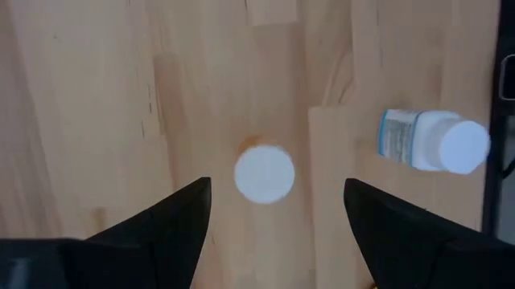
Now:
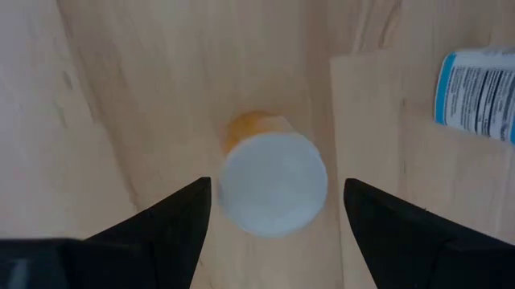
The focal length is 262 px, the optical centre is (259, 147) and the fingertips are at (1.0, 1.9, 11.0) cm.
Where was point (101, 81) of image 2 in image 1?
[169, 110]
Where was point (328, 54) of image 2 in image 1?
[307, 105]
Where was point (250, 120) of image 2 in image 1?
[253, 140]
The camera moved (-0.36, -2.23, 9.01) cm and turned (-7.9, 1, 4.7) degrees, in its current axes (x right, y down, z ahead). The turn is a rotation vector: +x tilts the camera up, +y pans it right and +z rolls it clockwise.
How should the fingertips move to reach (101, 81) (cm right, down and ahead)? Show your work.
In image 1: (169, 110)
Lens distortion: small
Without the rotation = (169, 110) rotated by (7.9, -1, -4.7) degrees = (157, 80)
Shift in x = 157 − 101 = 56 px
Pixels from centre = 157 − 259 = -102 px
Depth = (focal length × move right − pixels from centre × move ahead) / shift = (262 × (-0.36) − (-102) × 9.01) / 56 = (-94.32 − (-919.02)) / 56 = 824.7 / 56 = 14.7 cm
Right of the camera = (x − centre x) × depth / focal length = (101 − 259) × 14.7 / 262 = -8.9 cm
Down from the camera = (y − centre y) × depth / focal length = (81 − 147) × 14.7 / 262 = -3.7 cm
Offset = (right, down, depth) − fingertips = (-8.9, -3.7, 14.7) − (1.0, 1.9, 11.0) = (-9.9, -5.6, 3.7) cm
Would closing now pinch that exact spot? no
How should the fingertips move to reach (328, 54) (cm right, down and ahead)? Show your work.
In image 1: (307, 105)
Lens distortion: small
Without the rotation = (307, 105) rotated by (7.9, -1, -4.7) degrees = (299, 63)
Shift in x = 299 − 328 = -29 px
Pixels from centre = 299 − 259 = 40 px
Depth = (focal length × move right − pixels from centre × move ahead) / shift = (262 × (-0.36) − 40 × 9.01) / (-29) = (-94.32 − 360.4) / (-29) = -454.72 / (-29) = 15.7 cm
Right of the camera = (x − centre x) × depth / focal length = (328 − 259) × 15.7 / 262 = 4.1 cm
Down from the camera = (y − centre y) × depth / focal length = (54 − 147) × 15.7 / 262 = -5.6 cm
Offset = (right, down, depth) − fingertips = (4.1, -5.6, 15.7) − (1.0, 1.9, 11.0) = (3.1, -7.5, 4.7) cm
Would closing now pinch that exact spot? no
